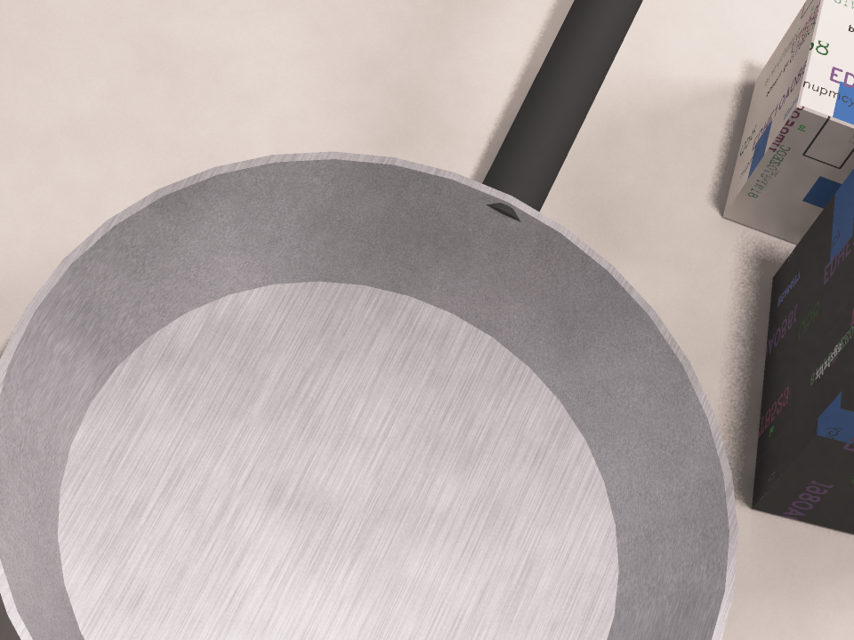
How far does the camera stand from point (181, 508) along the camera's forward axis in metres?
0.723

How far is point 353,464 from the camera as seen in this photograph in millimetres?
745

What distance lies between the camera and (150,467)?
72.8 cm

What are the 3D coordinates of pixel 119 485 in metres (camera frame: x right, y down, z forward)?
(-0.099, 0.053, 0.722)

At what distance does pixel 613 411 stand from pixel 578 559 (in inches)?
2.07

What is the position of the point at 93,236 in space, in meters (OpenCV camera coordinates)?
(-0.106, -0.026, 0.716)

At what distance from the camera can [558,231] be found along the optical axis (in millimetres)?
758

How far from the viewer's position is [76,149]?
0.783m

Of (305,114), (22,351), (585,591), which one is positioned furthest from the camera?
(305,114)

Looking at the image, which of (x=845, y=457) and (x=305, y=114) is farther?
(x=305, y=114)

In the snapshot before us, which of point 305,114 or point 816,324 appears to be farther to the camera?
point 305,114

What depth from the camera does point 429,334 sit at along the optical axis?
775 mm

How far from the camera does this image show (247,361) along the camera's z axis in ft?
2.475

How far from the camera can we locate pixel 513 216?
759 mm

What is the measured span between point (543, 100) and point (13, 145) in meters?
0.184

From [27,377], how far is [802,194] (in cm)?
28.9

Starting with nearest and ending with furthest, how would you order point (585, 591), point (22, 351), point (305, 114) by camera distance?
1. point (22, 351)
2. point (585, 591)
3. point (305, 114)

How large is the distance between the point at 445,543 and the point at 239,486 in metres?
0.070

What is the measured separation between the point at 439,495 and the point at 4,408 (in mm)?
150

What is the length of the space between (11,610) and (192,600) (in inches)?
2.94

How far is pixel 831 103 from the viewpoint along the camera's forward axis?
77.3 centimetres

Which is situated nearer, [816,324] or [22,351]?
[22,351]

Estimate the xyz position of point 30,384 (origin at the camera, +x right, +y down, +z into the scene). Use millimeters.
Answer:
(-123, 20, 700)
